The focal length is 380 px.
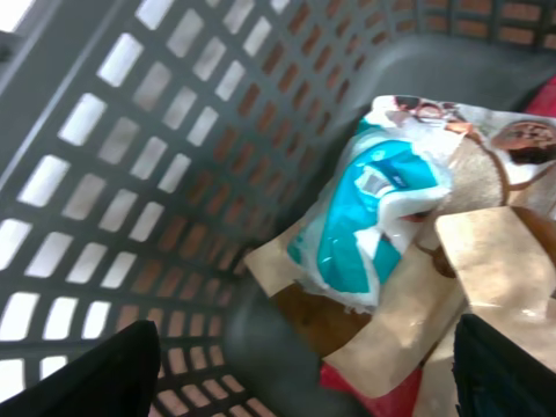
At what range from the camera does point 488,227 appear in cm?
16.9

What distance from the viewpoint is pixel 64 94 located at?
177 millimetres

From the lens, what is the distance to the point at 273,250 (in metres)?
0.310

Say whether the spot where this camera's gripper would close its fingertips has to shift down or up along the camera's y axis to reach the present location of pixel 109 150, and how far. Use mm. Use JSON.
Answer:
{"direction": "up", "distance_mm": 65}

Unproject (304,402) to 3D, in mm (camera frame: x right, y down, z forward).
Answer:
(21, 152, 293)

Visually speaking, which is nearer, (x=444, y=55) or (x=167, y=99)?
(x=167, y=99)

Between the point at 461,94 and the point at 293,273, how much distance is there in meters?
0.211

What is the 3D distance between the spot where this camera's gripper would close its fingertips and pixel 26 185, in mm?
153

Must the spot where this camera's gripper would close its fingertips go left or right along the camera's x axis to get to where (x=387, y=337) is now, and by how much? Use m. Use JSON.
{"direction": "right", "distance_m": 0.071}

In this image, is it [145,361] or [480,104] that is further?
[480,104]

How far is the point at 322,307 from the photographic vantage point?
0.277m

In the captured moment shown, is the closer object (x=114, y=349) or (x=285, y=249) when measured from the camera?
(x=114, y=349)

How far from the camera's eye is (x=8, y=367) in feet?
0.621

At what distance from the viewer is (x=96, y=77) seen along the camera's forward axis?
0.184m

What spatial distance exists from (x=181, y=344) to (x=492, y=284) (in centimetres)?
22.3

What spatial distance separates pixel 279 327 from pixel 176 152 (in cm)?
17.3

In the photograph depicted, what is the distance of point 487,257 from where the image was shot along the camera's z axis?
159mm

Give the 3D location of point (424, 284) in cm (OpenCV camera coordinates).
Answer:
(9.9, 5.1, 25.1)

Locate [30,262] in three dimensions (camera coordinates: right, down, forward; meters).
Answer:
(-0.125, 0.027, 0.193)

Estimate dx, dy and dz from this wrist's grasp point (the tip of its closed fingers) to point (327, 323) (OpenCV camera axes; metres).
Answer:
(0.034, 0.050, 0.176)

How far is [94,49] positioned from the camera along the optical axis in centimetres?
17.9

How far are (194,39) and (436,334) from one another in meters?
0.234

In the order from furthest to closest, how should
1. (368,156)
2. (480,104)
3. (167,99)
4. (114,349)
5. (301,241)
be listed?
(480,104)
(301,241)
(368,156)
(167,99)
(114,349)

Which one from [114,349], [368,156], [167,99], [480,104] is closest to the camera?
[114,349]

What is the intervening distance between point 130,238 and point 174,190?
0.131 feet

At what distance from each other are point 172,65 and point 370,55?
0.203 m

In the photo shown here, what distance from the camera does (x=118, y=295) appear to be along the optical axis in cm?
24.2
